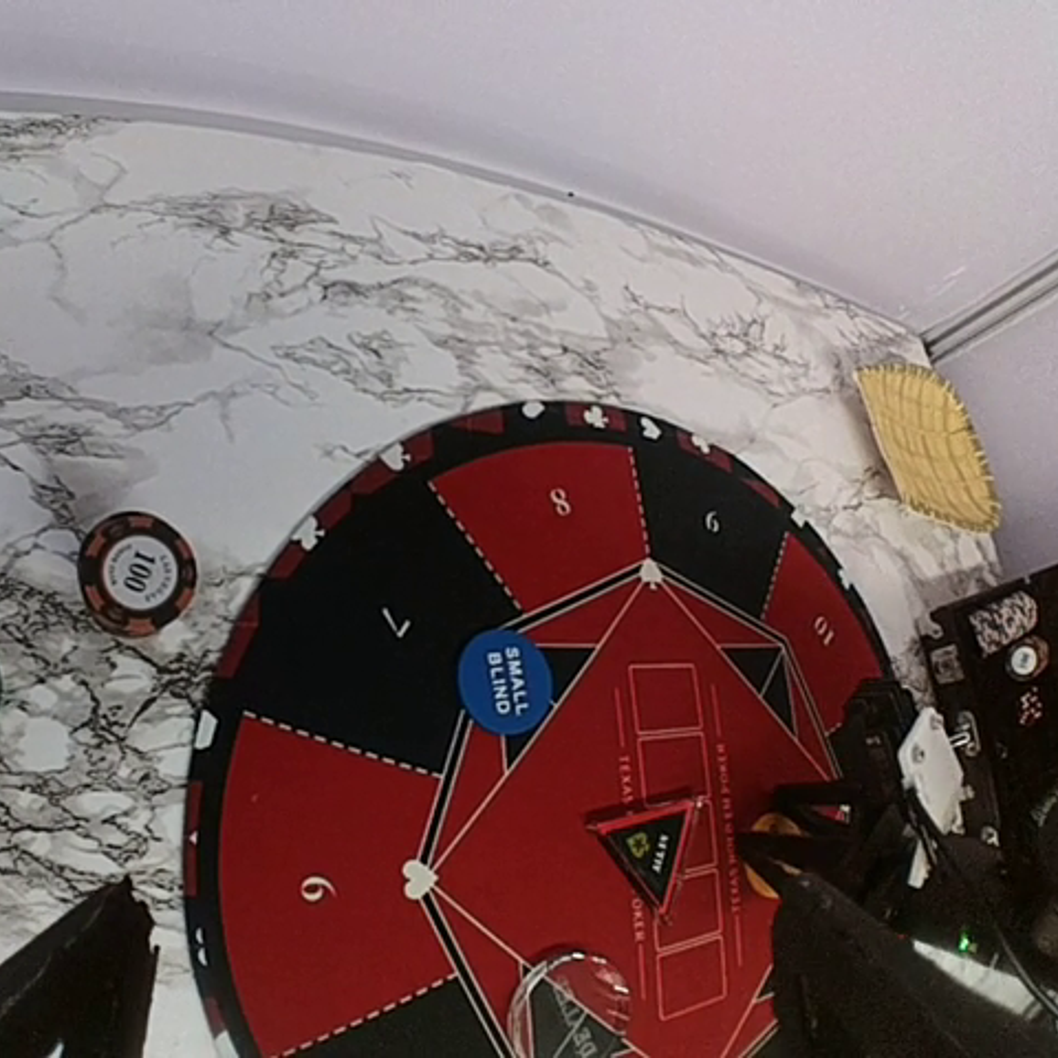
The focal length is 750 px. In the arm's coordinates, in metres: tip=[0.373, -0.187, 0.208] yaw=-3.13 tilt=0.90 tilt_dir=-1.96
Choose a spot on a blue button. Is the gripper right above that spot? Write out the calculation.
Blue button: at (505, 673)
Where the gripper would land: (232, 857)
Offset right in the image: about 0.119 m
Offset up in the image: about 0.083 m
Image right, in the arm's axes = (cos(yaw), sin(yaw)) = (cos(-3.13), sin(-3.13)) = (-1.000, -0.012)
Image up, in the arm's axes = (-sin(yaw), cos(yaw)) = (0.012, -1.000)
Move = offset right * image right + offset up * image up = 0.119 * (-1.000, -0.012) + 0.083 * (0.012, -1.000) = (-0.118, -0.084) m
New position = tip + move = (0.373, -0.187) + (-0.118, -0.084) = (0.255, -0.271) m
Length of the move = sqrt((-0.118)^2 + (-0.084)^2) = 0.145 m
Lined up (within 0.02 m)? 0.145 >= 0.02, so no
